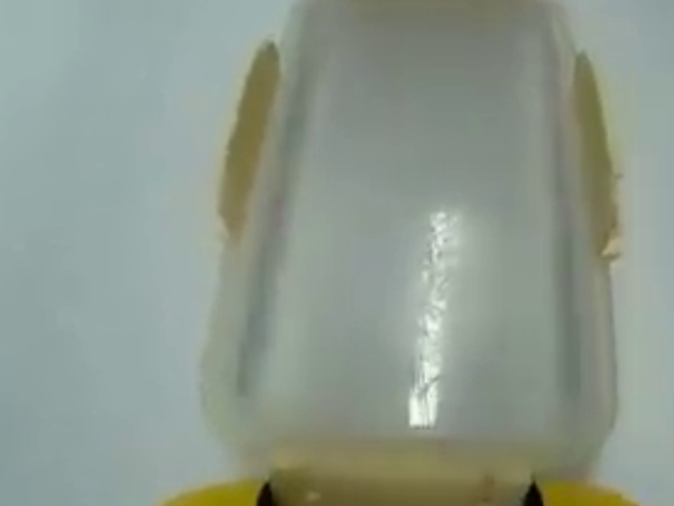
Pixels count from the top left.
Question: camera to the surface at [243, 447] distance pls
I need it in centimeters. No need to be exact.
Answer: About 14 centimeters from the camera.

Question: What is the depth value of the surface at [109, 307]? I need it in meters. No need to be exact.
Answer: I'd estimate 0.17 meters.

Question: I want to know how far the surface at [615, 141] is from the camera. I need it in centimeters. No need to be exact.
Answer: It's about 16 centimeters away.

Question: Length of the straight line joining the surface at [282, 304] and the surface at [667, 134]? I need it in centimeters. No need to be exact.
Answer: The distance is about 15 centimeters.

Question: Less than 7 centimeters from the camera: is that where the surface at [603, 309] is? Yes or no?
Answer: no

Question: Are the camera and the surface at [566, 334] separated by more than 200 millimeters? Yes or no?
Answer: no

